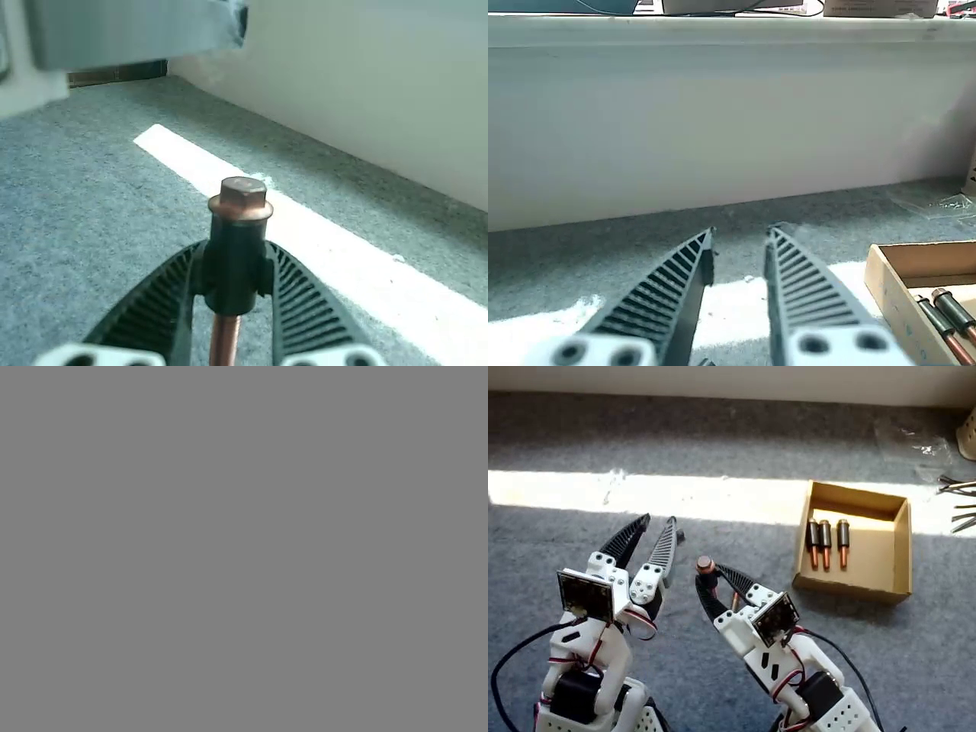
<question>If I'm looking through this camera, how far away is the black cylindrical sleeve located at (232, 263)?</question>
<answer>0.106 m.</answer>
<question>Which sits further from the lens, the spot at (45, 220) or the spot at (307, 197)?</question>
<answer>The spot at (307, 197).</answer>
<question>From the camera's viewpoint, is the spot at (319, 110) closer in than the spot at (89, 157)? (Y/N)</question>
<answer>N.</answer>
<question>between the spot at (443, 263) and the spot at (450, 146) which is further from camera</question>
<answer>The spot at (450, 146).</answer>
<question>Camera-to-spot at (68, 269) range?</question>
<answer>0.274 m.</answer>
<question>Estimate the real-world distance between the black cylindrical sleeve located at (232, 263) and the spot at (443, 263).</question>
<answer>0.301 m.</answer>
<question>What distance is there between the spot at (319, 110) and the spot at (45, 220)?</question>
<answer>0.398 m.</answer>
